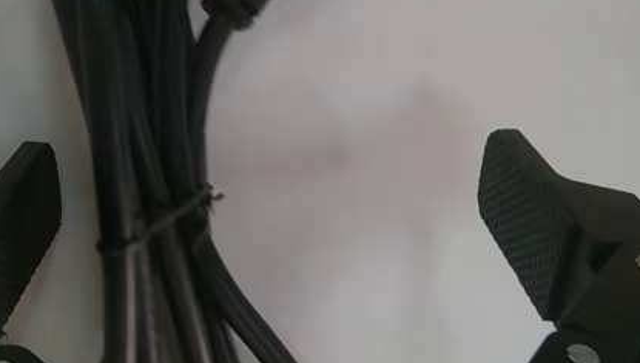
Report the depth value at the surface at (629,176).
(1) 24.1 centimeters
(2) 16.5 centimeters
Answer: 1
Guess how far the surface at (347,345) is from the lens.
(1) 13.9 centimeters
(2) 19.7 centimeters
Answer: 2
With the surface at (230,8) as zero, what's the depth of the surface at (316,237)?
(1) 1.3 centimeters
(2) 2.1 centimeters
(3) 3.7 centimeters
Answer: 3
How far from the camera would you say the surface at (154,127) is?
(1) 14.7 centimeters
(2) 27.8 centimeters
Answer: 1
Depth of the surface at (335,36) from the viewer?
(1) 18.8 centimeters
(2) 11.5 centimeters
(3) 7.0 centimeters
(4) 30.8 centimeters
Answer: 1
